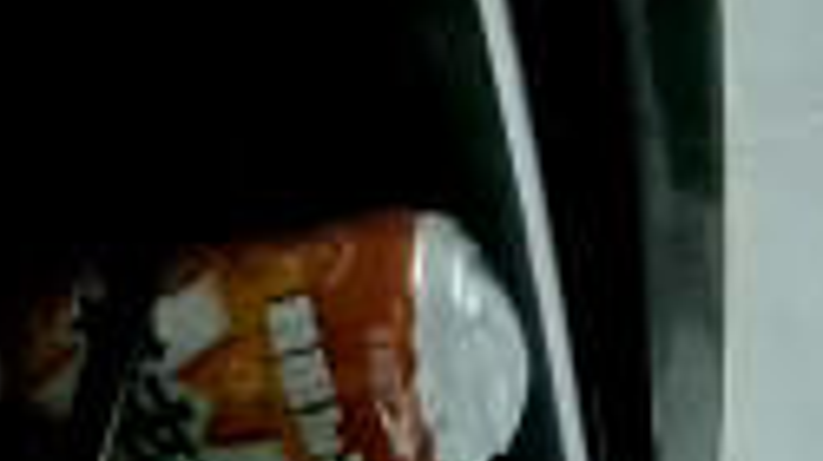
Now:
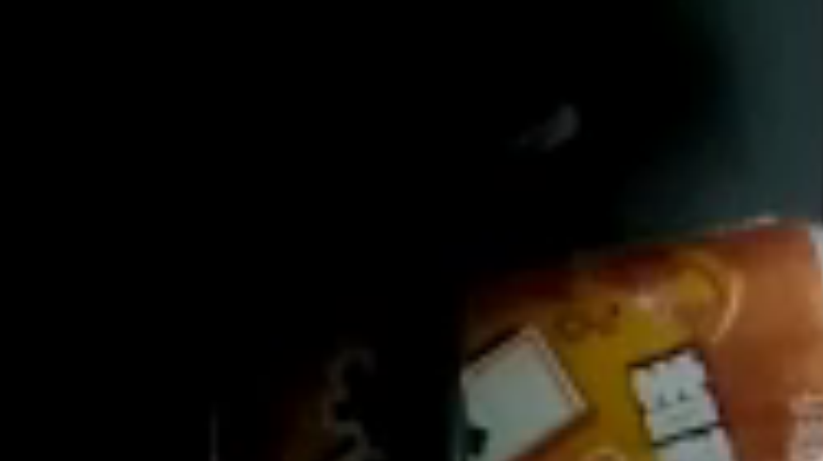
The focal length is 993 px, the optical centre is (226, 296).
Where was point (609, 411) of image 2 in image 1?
[247, 333]
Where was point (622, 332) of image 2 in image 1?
[266, 279]
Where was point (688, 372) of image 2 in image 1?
[302, 307]
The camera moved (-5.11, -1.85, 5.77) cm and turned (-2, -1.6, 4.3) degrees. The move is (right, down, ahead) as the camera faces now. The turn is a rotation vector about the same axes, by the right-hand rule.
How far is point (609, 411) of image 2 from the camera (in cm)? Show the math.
Same point in image 1: (247, 333)
Lens distortion: too large to triangulate
Depth ≈ 15.4 cm
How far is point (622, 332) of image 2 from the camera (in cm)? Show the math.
Same point in image 1: (266, 279)
Lens distortion: too large to triangulate
Depth ≈ 15.7 cm
